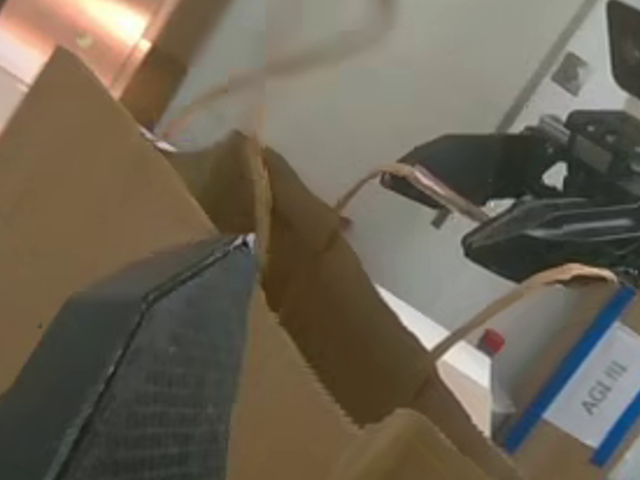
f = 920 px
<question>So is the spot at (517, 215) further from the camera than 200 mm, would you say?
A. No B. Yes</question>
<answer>B</answer>
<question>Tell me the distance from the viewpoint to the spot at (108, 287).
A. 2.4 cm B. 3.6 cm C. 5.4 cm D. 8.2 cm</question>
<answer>D</answer>
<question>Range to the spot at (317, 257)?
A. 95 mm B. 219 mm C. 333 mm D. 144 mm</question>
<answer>C</answer>
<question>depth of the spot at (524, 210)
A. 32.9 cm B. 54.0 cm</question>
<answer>A</answer>
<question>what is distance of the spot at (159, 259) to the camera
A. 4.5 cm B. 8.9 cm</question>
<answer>B</answer>
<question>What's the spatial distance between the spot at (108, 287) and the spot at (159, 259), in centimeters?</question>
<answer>0.9 cm</answer>
